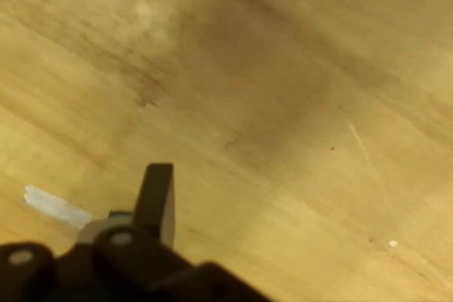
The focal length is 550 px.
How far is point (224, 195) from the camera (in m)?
0.321
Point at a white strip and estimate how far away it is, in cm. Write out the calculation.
Pixel: (45, 201)
Endpoints: (25, 193), (89, 222)
Span in the image = sqrt((89 - 25)^2 + (222 - 193)^2) = 70 px
Physical span: about 4.0 cm
Distance = focal length * physical span / span in the image = 550 * 4.0 / 70 = 31.4 cm
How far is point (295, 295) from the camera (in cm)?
35.4
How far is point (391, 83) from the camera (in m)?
0.305
